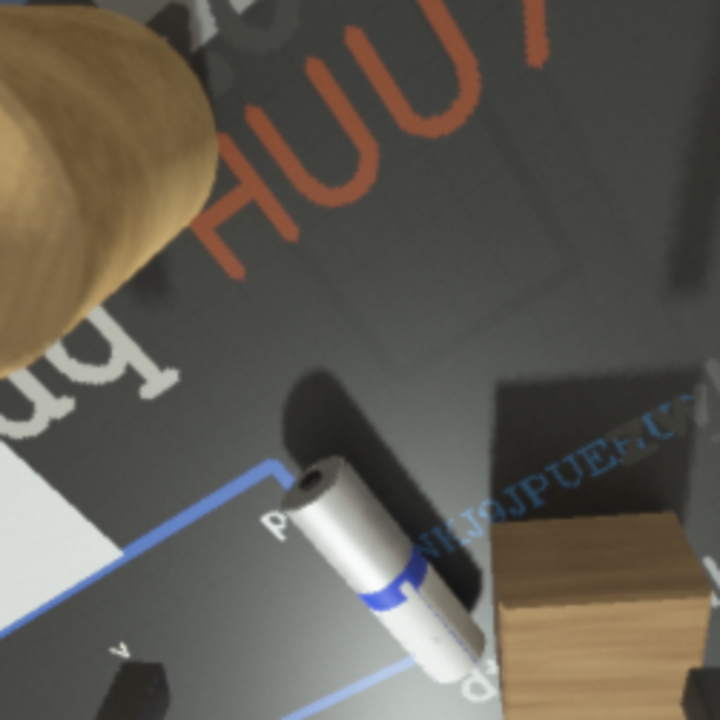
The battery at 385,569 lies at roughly 7 inches from the camera.
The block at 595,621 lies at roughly 6 inches from the camera.
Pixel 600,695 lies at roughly 6 inches from the camera.
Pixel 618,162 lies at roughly 6 inches from the camera.
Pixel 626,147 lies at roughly 6 inches from the camera.
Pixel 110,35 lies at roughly 5 inches from the camera.
